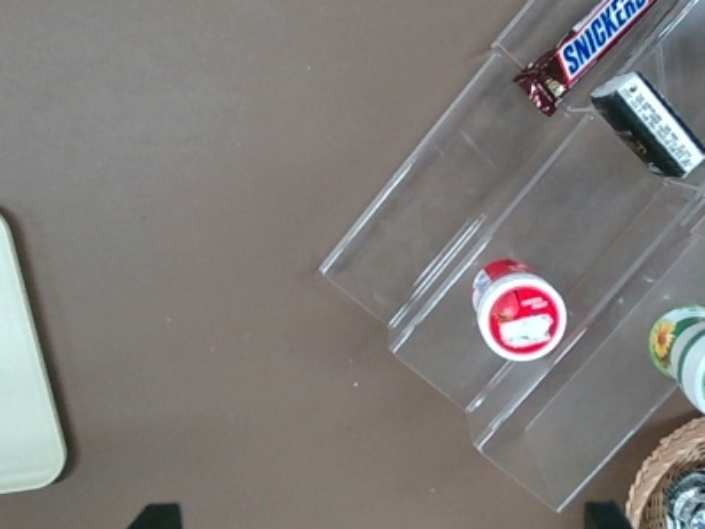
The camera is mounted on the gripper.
| est. distance the point at (298, 370) to the point at (580, 124) (cm) | 31.6 |
| the point at (583, 220) z distance from camera (cm) | 57.5 |
| d_depth(the point at (298, 370), the point at (507, 400)) (cm) | 10.6 |
| camera depth of the point at (275, 329) (cm) | 61.5 |
| the point at (532, 418) depth (cm) | 57.8 |
| depth at the point at (580, 124) (cm) | 55.5 |
| the point at (387, 71) distance from viewpoint (cm) | 57.1 |
